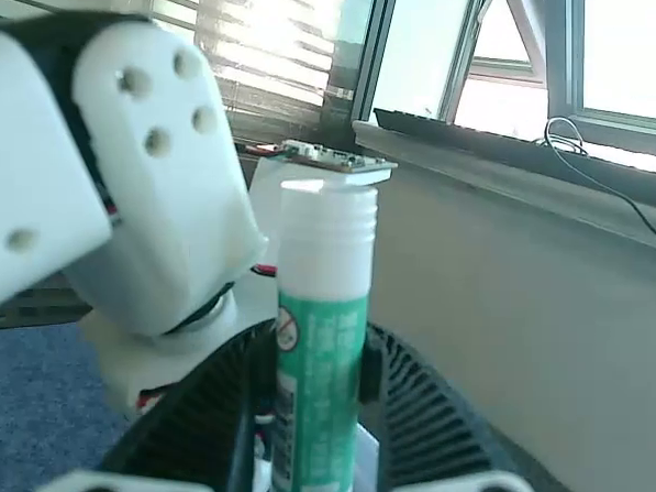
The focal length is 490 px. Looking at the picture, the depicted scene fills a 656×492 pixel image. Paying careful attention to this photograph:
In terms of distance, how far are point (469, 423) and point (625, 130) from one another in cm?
86.1

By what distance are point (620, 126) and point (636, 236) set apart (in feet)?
1.711

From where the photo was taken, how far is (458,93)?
2.642 feet

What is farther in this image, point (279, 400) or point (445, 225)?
point (445, 225)

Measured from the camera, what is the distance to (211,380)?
4.05 inches

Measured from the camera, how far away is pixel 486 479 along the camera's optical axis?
2.98 inches

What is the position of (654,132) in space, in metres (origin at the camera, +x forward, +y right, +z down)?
(0.750, 0.504, -0.175)

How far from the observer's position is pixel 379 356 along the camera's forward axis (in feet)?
0.372

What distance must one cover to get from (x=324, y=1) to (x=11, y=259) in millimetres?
651

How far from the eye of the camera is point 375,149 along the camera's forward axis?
64.2 centimetres

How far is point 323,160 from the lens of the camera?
170 millimetres

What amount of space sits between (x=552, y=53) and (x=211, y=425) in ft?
3.115

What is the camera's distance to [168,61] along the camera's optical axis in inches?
3.26

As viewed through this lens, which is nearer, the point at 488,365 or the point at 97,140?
the point at 97,140

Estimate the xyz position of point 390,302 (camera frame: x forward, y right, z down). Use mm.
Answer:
(668, 85, 76)

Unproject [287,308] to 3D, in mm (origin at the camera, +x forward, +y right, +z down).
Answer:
(109, -9, 14)

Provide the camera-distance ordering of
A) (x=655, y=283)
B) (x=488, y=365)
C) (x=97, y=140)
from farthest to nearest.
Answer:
(x=488, y=365) → (x=655, y=283) → (x=97, y=140)

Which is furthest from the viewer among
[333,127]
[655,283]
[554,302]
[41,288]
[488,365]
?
[333,127]

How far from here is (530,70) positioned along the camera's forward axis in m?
1.032

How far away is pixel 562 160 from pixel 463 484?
1.299ft

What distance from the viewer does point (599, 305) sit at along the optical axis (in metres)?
0.434

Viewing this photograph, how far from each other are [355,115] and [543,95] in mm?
522

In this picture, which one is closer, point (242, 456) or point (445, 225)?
point (242, 456)
